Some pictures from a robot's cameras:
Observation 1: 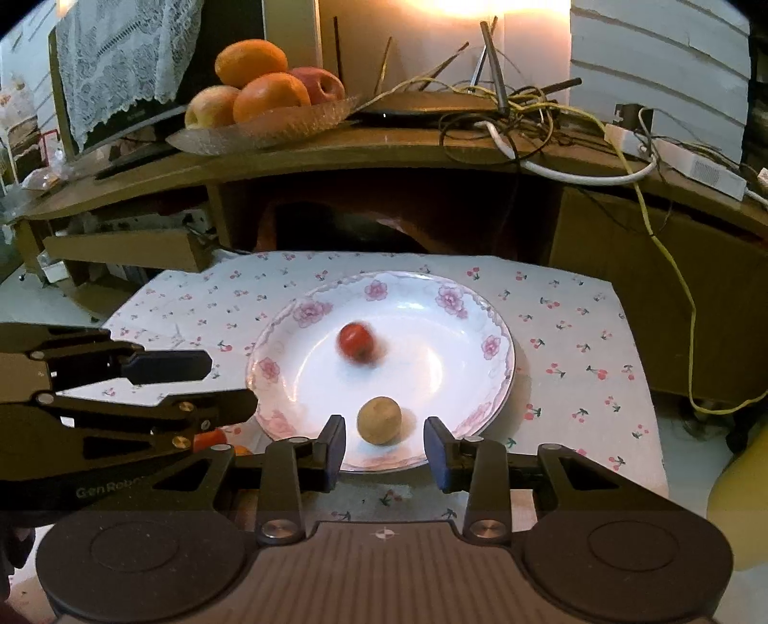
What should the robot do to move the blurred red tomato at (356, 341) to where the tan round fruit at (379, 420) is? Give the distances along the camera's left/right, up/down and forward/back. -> 1.7 cm right, 4.5 cm down, 5.2 cm back
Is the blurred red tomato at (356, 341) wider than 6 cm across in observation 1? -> no
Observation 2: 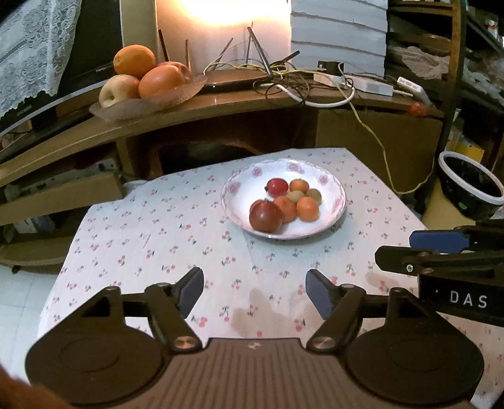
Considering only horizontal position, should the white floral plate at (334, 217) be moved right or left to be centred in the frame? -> left
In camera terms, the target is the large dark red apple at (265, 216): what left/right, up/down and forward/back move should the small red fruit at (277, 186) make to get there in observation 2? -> 2.1 cm left, 4.6 cm down, 6.8 cm back
